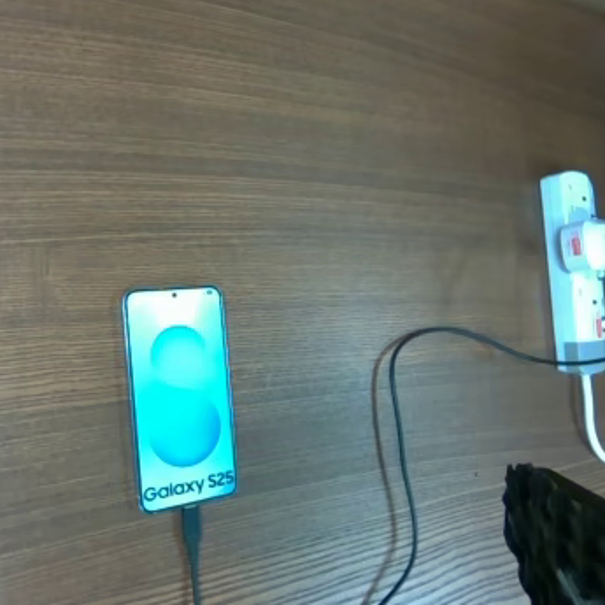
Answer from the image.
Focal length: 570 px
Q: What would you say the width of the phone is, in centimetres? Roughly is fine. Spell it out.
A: seven centimetres
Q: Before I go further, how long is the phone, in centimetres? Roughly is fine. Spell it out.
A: fourteen centimetres
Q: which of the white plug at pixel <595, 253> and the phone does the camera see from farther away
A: the white plug
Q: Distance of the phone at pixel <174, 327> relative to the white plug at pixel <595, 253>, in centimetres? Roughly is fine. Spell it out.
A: forty-one centimetres
